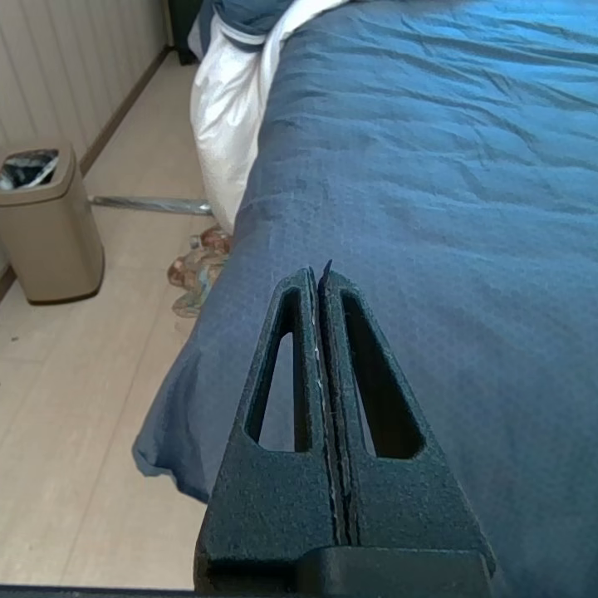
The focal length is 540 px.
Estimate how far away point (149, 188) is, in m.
1.35
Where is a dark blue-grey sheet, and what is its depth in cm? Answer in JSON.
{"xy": [487, 131], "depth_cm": 49.8}
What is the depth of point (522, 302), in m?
0.36
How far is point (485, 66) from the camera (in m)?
0.61
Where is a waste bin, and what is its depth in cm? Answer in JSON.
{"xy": [32, 196], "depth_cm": 93.7}
